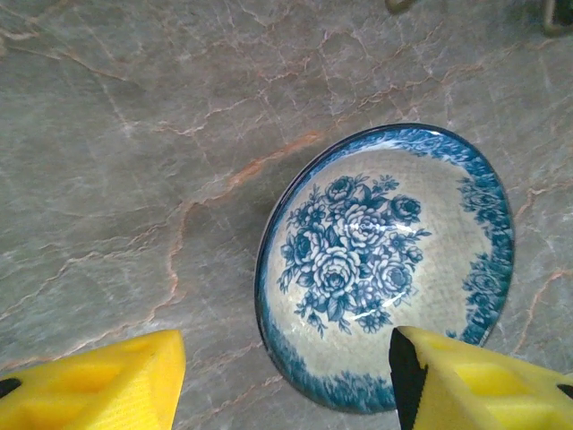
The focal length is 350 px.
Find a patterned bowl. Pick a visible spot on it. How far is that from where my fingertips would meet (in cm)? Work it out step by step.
Where the fingertips would meet: at (286, 346), depth ≈ 9.4 cm
Patterned bowl: at (389, 235), depth ≈ 18.2 cm
Ahead = object depth − fingertip depth = 18.2 − 9.4 = 8.8 cm
Right of the fingertips ≈ 5.4 cm
Down from the fingertips ≈ -2.5 cm
Straight-line distance = √(ahead² + right² + down²) = √(8.8² + 5.4² + (-2.5)²) = 10.6 cm
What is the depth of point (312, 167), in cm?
11.6
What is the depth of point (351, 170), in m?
0.162
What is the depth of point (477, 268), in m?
0.162
